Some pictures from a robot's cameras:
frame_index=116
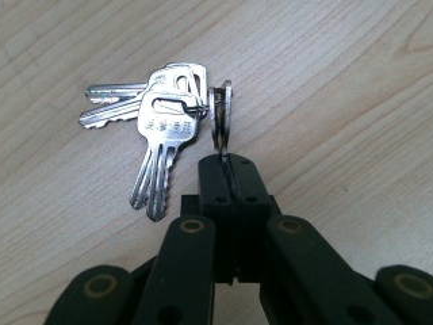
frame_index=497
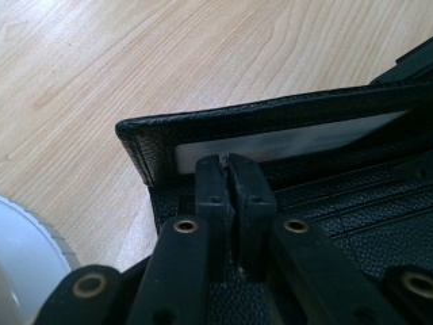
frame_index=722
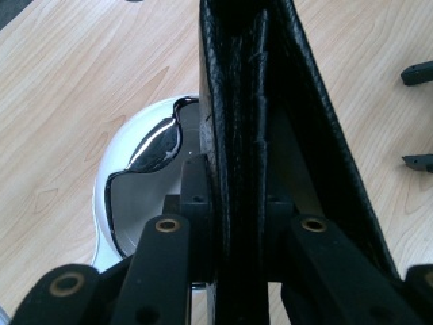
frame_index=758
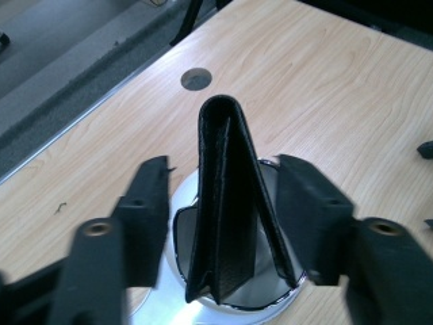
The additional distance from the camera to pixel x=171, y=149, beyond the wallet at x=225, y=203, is 28 cm.
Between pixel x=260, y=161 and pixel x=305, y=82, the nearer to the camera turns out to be pixel x=260, y=161.
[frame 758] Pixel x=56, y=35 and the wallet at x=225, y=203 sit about 168 cm from each other.
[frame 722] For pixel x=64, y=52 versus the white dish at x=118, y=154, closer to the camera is the white dish at x=118, y=154.
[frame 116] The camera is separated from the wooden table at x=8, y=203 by 12 cm.
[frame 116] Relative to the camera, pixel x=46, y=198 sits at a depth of 12 cm.
